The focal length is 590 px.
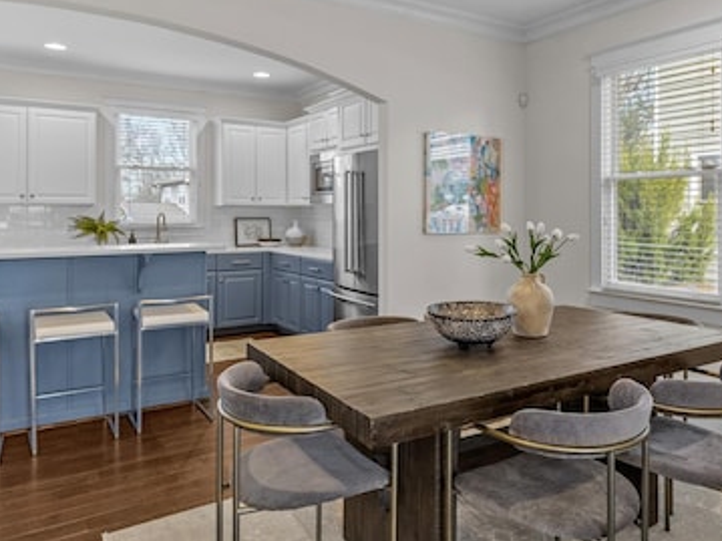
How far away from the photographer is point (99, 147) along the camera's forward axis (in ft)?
20.3

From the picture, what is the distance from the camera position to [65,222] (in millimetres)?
6146

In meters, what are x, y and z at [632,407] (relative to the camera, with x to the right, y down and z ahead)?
(0.79, 0.39, 1.71)

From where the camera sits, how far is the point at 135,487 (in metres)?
3.11

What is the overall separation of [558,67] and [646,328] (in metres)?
2.45

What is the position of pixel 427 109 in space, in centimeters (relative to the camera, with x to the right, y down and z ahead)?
(49, -118, 419)

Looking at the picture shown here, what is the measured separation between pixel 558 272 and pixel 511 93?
1.46 meters

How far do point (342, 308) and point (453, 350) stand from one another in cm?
297

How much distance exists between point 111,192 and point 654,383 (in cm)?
563

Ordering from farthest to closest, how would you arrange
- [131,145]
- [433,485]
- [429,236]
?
[131,145]
[429,236]
[433,485]

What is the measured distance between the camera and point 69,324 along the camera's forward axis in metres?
3.66

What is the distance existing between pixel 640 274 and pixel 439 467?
2.60m

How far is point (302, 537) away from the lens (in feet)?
8.48

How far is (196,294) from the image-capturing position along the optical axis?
428cm

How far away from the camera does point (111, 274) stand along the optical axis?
4031 mm

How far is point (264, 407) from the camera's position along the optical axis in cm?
178

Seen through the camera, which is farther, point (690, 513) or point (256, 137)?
point (256, 137)

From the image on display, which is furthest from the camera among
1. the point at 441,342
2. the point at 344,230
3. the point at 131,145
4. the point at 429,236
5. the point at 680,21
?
the point at 131,145

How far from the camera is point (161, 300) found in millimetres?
4055

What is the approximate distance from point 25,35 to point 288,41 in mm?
2753

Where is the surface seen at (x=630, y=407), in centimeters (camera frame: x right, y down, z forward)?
(79, 40, 173)

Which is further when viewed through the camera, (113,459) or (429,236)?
(429,236)

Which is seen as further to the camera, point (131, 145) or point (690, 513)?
point (131, 145)
